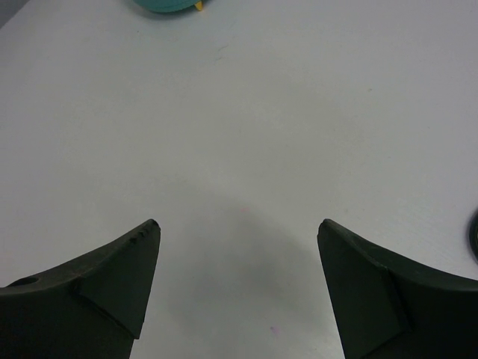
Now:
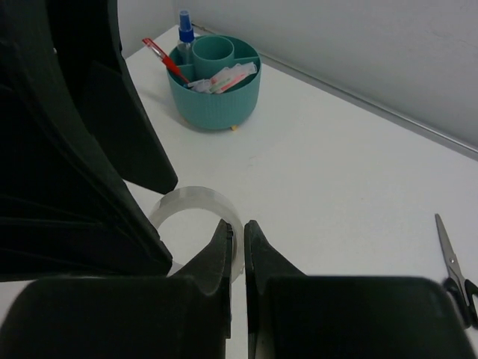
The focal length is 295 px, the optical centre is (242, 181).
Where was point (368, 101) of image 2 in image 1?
out of view
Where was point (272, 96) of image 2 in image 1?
out of view
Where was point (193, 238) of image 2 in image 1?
[141, 152]
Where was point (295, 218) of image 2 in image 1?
[269, 121]
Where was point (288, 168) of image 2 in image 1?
[269, 56]
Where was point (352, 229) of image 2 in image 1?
[349, 133]
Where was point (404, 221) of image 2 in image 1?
[434, 117]
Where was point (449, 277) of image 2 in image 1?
out of view
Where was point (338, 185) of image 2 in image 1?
[337, 73]
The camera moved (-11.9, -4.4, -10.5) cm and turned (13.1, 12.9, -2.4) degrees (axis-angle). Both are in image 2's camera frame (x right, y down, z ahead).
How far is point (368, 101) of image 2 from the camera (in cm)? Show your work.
Match in image 1: out of view, so can't triangulate
Estimated depth ≈ 59.1 cm
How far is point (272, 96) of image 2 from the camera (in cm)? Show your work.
Match in image 1: out of view, so can't triangulate
Estimated depth ≈ 55.7 cm
